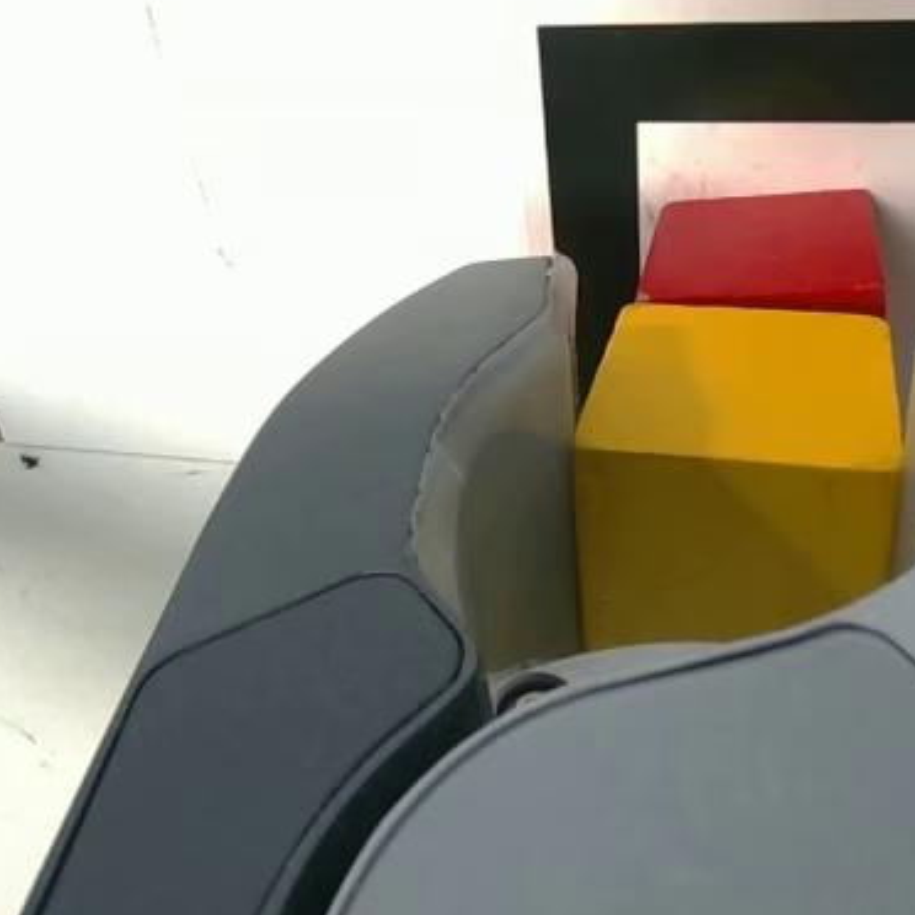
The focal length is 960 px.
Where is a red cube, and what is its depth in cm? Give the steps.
Pixel: (763, 249)
Edge pixels: (656, 239), (879, 255)
Apparent size = sqrt((879 - 656)**2 + (255 - 239)**2) = 224 px
Physical size ~ 3.9 cm
Depth = focal length * physical size / apparent size = 960 * 3.9 / 224 = 16.7 cm
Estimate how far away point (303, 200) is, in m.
0.21
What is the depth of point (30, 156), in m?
0.21
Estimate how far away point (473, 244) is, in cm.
20.5
